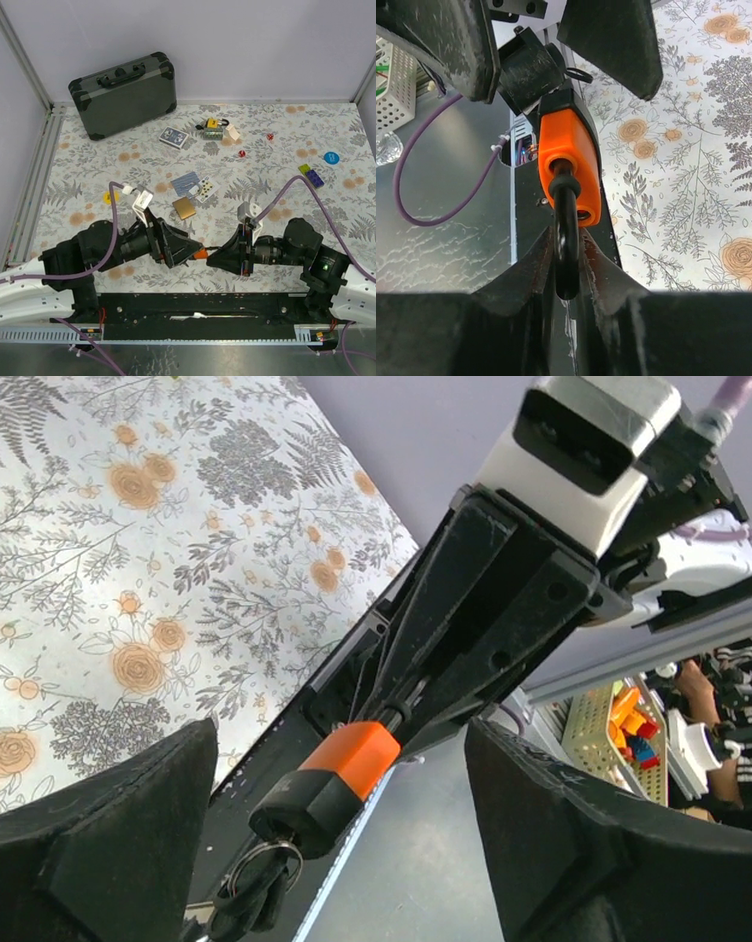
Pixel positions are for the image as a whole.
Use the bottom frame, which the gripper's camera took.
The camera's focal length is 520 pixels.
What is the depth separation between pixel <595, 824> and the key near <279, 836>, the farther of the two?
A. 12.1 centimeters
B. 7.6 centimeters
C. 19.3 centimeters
B
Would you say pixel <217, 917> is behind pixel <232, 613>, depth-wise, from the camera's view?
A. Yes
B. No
B
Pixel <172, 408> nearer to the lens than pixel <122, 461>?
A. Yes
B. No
B
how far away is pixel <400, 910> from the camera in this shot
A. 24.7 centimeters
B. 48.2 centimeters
B
